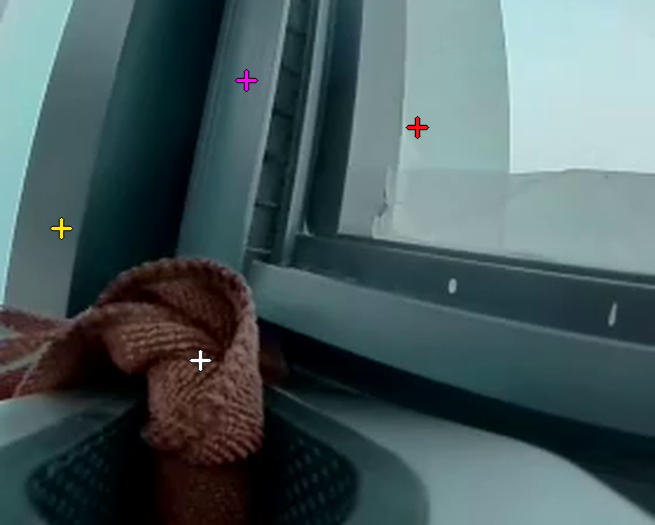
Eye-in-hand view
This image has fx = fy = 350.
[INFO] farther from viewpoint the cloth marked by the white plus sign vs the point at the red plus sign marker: the point at the red plus sign marker
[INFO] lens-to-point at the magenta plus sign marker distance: 4 inches
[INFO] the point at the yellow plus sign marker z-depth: 4 inches
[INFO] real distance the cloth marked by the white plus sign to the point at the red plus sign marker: 6 inches
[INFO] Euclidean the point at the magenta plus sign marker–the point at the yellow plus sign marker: 3 inches
